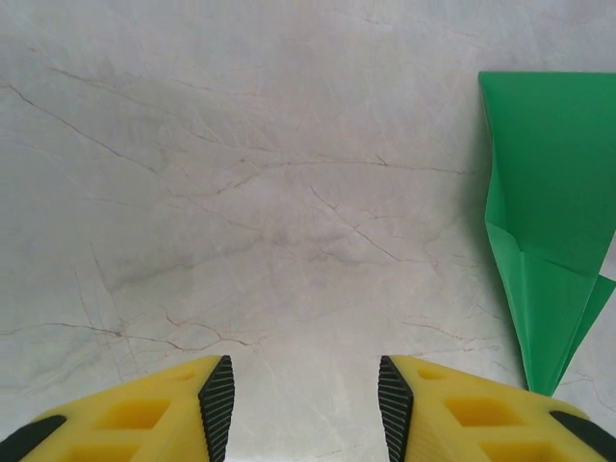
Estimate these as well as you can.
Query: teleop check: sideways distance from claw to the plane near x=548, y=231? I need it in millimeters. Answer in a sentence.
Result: The left-right offset of the plane near x=548, y=231 with respect to the end effector is 136 mm to the right.
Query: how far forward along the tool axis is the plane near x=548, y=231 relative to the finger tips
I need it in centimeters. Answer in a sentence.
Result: Measured along the approach axis, the fingertips are short of the plane near x=548, y=231 by 11.9 cm.
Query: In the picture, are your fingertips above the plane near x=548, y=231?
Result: No.
